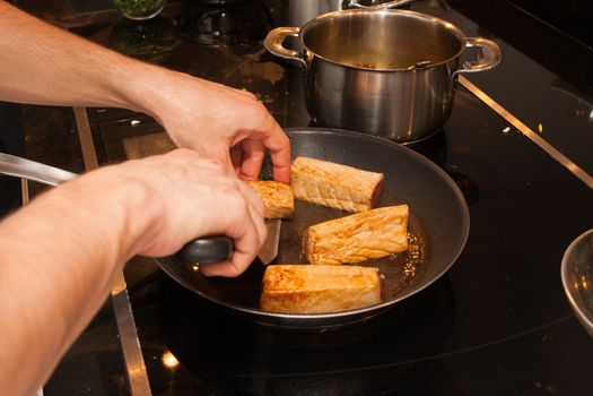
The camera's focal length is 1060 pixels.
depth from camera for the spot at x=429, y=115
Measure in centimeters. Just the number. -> 115.9
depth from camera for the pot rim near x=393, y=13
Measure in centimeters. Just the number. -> 123.0
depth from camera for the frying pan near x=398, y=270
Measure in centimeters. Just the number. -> 102.5
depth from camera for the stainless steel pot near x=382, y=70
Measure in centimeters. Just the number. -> 110.7
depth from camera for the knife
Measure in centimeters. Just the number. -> 104.5
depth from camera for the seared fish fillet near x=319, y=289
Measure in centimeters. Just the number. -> 96.1
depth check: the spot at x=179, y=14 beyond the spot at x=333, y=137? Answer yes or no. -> yes
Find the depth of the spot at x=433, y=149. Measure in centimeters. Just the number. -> 121.2
